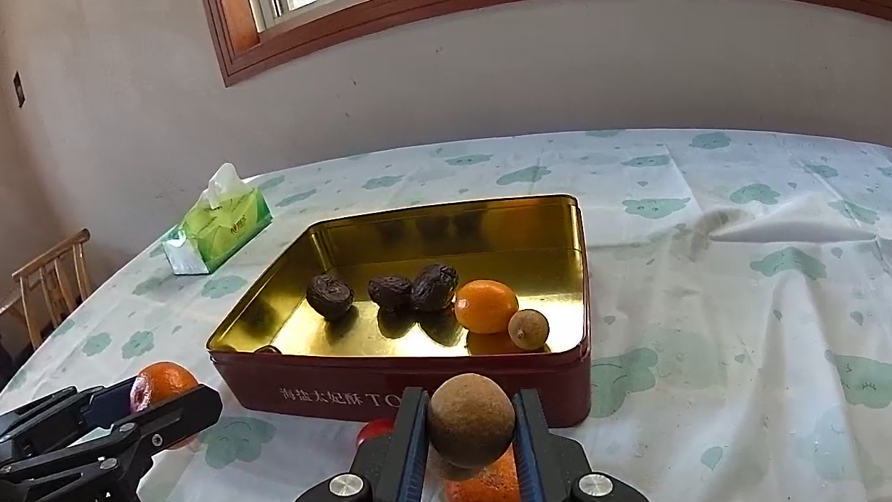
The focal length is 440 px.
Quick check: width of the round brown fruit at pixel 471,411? 2.2 cm
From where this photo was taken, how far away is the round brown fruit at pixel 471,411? 10.7 cm
